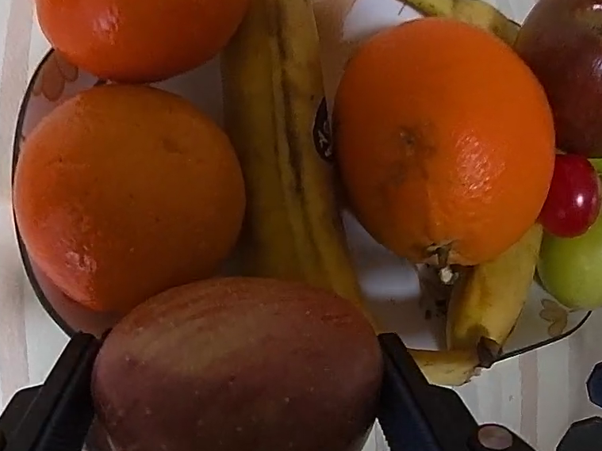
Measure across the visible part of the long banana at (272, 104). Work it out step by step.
Actual size ≈ 3.1 cm
Edge pixels: (224, 113), (323, 96)
Apparent size = sqrt((323 - 224)^2 + (113 - 96)^2) = 100 px
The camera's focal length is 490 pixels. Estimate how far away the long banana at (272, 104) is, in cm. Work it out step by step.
Depth = focal length * actual size / apparent size = 490 * 3.1 / 100 = 15.2 cm
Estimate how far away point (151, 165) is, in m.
0.114
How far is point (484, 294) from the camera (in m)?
0.150
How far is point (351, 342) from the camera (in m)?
0.095
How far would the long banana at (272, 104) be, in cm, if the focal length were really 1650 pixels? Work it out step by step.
Depth = focal length * actual size / apparent size = 1650 * 3.1 / 100 = 51.1 cm
